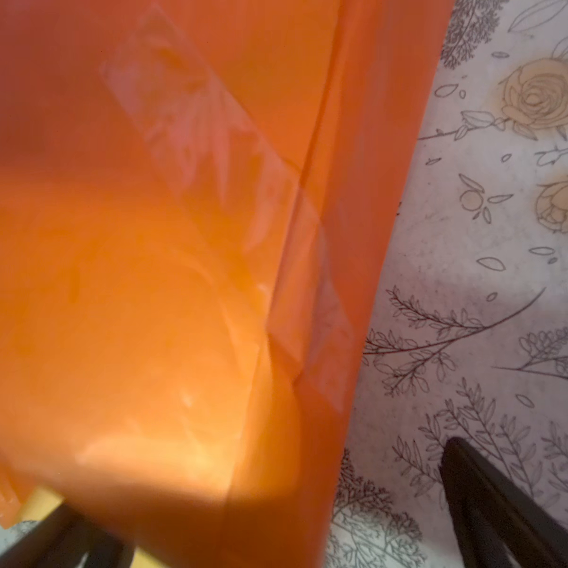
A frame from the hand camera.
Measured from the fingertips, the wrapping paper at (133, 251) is 7 cm away.
